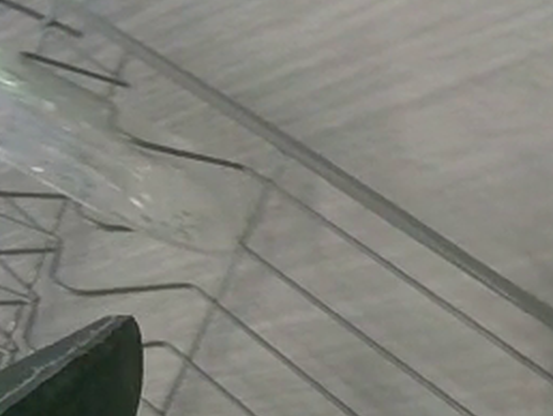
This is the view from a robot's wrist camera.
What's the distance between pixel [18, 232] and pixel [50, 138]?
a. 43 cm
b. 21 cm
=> b
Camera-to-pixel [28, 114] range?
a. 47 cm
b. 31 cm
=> b
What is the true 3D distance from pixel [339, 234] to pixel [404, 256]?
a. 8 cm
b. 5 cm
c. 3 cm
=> c
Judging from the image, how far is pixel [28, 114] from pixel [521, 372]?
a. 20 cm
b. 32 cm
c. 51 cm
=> a
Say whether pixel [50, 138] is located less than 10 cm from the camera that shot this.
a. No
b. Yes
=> a
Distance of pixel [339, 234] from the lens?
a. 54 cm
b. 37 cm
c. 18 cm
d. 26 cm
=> b
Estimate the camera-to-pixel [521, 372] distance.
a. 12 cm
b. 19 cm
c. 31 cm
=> c
